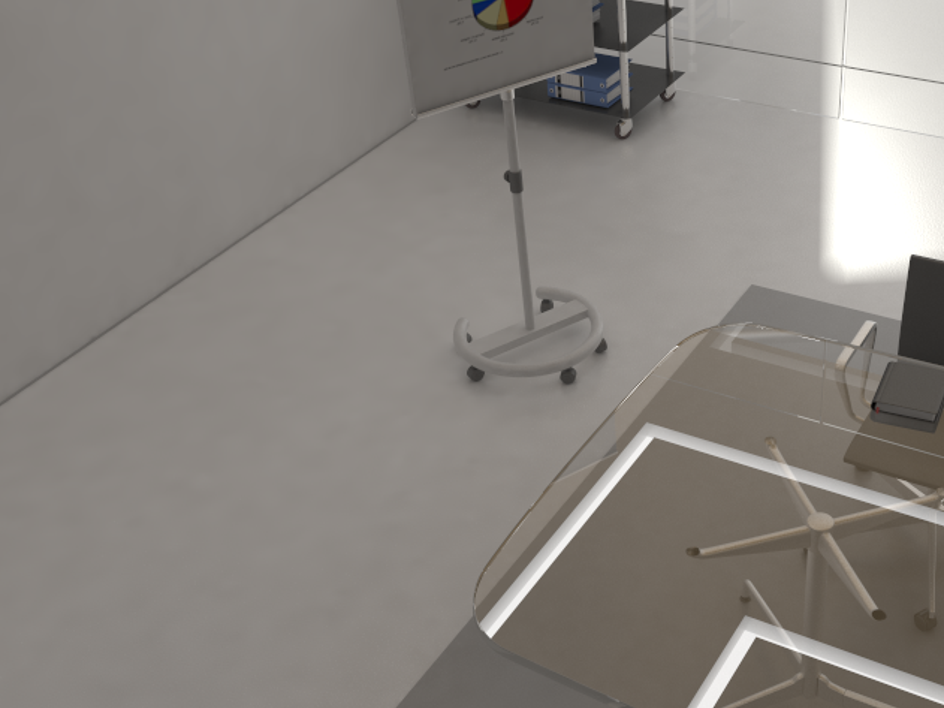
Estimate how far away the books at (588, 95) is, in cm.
629.7
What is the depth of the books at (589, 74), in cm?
625.5
